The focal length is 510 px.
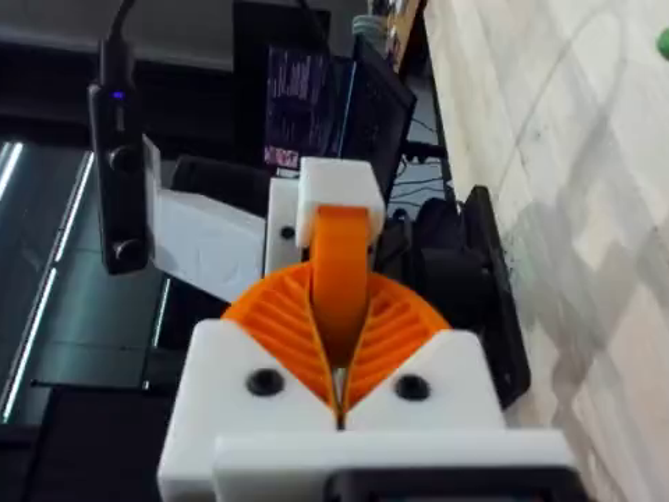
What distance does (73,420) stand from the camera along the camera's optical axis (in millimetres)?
1691

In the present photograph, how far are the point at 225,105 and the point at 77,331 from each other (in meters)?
1.575

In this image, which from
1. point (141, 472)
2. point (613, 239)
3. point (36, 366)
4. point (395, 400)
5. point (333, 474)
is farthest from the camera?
point (36, 366)

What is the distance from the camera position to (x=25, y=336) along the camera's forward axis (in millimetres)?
2624

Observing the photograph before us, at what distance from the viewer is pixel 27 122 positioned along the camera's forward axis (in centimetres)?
293.3

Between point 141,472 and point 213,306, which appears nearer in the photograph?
point 141,472

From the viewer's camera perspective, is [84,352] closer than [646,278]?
No

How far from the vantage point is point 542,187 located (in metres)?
0.381

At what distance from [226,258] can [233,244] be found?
0.036ft

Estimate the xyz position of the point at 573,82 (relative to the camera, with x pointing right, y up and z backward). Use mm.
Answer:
(165, 116, -353)

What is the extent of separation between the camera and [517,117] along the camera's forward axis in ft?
1.416

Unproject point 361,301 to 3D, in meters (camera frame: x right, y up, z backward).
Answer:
(0.008, -0.016, -0.161)

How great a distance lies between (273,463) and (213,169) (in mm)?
278

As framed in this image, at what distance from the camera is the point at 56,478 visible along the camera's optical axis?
5.161 feet

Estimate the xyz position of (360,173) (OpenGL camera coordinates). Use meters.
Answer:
(0.011, 0.034, -0.226)

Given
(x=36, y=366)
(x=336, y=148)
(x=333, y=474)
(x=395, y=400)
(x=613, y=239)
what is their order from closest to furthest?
(x=333, y=474) → (x=395, y=400) → (x=613, y=239) → (x=336, y=148) → (x=36, y=366)

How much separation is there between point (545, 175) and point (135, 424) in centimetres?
172.3

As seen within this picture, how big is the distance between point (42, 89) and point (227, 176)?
3289mm

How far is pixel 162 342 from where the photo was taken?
2.884m

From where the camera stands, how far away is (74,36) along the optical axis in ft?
9.965

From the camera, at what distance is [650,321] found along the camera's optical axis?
26.0 centimetres

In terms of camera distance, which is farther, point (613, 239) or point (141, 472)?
point (141, 472)

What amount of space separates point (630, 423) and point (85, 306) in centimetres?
302.3
